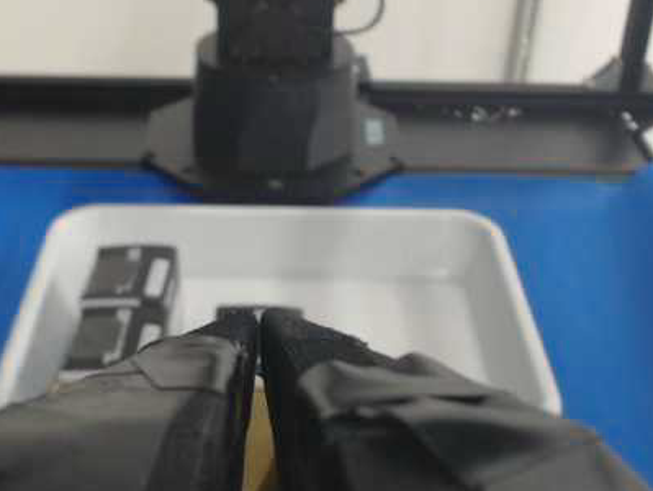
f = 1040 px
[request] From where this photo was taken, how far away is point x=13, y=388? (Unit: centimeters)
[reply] approximately 50.2 centimeters
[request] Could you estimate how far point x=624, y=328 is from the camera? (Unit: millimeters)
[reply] approximately 647 millimeters
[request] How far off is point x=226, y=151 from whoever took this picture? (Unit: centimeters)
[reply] approximately 74.3 centimeters
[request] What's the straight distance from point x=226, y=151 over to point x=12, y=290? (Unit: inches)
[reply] approximately 7.5 inches
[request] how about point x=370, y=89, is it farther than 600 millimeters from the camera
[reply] yep
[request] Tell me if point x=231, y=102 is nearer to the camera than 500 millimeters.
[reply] nope
